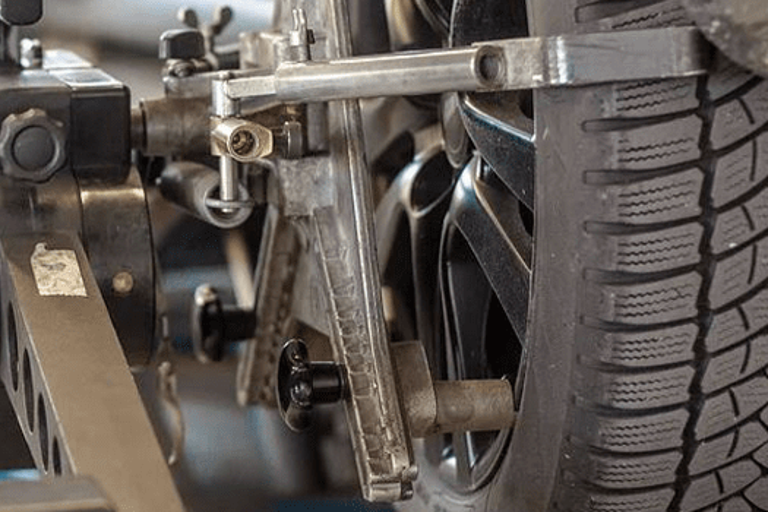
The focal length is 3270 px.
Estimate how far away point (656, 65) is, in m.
1.935
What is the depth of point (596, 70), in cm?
194.6
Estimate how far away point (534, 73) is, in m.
1.963
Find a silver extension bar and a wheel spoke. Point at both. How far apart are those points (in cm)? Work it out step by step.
Silver extension bar: at (489, 66), depth ~ 196.7 cm
Wheel spoke: at (495, 240), depth ~ 217.7 cm
Offset in the image plane ~ 10.8 cm
Depth offset = 217.7 - 196.7 = 21.0 cm
Distance = sqrt(offset in the image plane**2 + depth offset**2) = sqrt(10.8**2 + 21.0**2) = 23.6 cm
